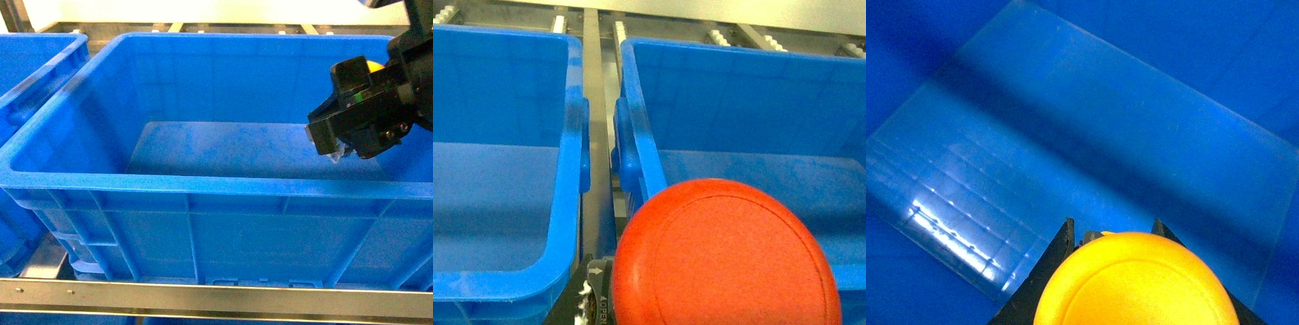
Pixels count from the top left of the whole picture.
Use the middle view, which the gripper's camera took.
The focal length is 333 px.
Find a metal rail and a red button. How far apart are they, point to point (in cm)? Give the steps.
Metal rail: pixel (598, 151), depth ≈ 45.8 cm
Red button: pixel (725, 284), depth ≈ 5.6 cm
Difference across the image ≈ 9.1 cm
Depth difference = 45.8 - 5.6 = 40.2 cm
Total distance = √(difference across the image² + depth difference²) = √(9.1² + 40.2²) = 41.2 cm
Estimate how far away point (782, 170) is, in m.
0.51
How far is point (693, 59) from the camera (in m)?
0.40
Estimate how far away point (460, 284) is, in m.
0.15
